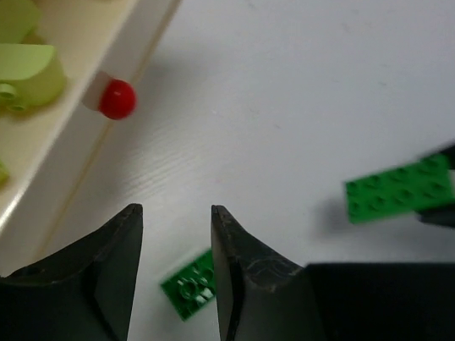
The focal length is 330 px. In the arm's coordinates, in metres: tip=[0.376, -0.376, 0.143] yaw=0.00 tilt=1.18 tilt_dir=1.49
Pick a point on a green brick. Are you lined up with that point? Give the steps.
Green brick: at (190, 289)
Where the gripper would land if lowered vertically: (151, 238)
Error right in the picture: about 0.028 m
Error up in the picture: about -0.038 m
Picture right, in the arm's axes = (cos(yaw), sin(yaw)) = (cos(0.00), sin(0.00)) = (1.000, 0.000)
Picture up, in the arm's axes = (-sin(yaw), cos(yaw)) = (0.000, 1.000)
Move = error right * picture right + error up * picture up = 0.028 * (1.000, 0.000) + (-0.038) * (0.000, 1.000) = (0.028, -0.038) m
New position = tip + move = (0.376, -0.376) + (0.028, -0.038) = (0.404, -0.414) m
Distance to move = sqrt(0.028^2 + (-0.038)^2) = 0.047 m
Lined up (within 0.02 m)? 0.047 >= 0.02, so no
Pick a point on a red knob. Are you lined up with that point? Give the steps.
Red knob: at (117, 101)
Where the gripper would land if lowered vertically: (151, 238)
Error right in the picture: about -0.029 m
Error up in the picture: about 0.050 m
Picture right, in the arm's axes = (cos(yaw), sin(yaw)) = (cos(0.00), sin(0.00)) = (1.000, 0.000)
Picture up, in the arm's axes = (-sin(yaw), cos(yaw)) = (0.000, 1.000)
Move = error right * picture right + error up * picture up = -0.029 * (1.000, 0.000) + 0.050 * (0.000, 1.000) = (-0.029, 0.050) m
New position = tip + move = (0.376, -0.376) + (-0.029, 0.050) = (0.347, -0.326) m
Distance to move = sqrt((-0.029)^2 + 0.050^2) = 0.058 m
Lined up (within 0.02 m)? 0.058 >= 0.02, so no
